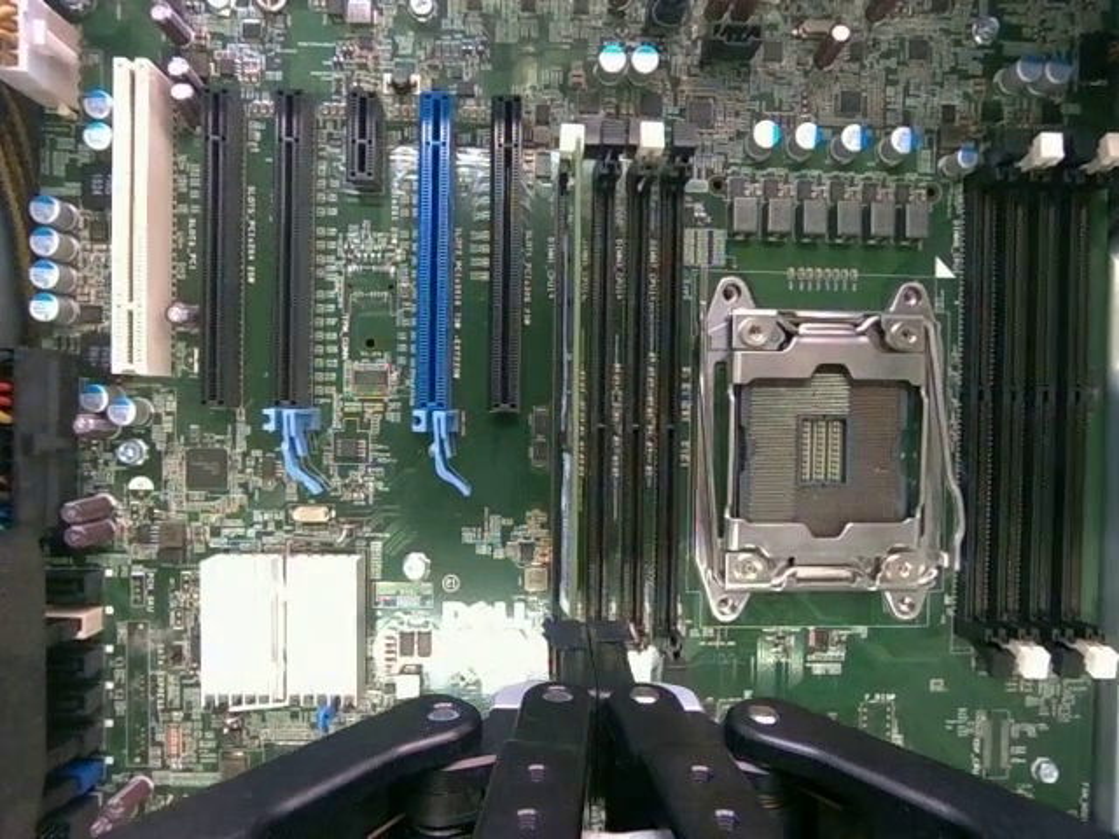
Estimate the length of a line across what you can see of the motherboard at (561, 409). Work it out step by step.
Real span ≈ 31.0 cm
Edges: (77, 409), (1104, 409)
Span in pixels = 1104 − 77 = 1027 px
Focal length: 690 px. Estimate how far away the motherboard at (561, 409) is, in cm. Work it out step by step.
Depth = focal length × real span / span in pixels = 690 × 31.0 / 1027 = 20.8 cm
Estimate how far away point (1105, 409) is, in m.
0.213
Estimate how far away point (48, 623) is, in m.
0.191
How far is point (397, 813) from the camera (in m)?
0.093
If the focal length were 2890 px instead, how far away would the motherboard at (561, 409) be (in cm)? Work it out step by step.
Depth = focal length × real span / span in pixels = 2890 × 31.0 / 1027 = 87.2 cm
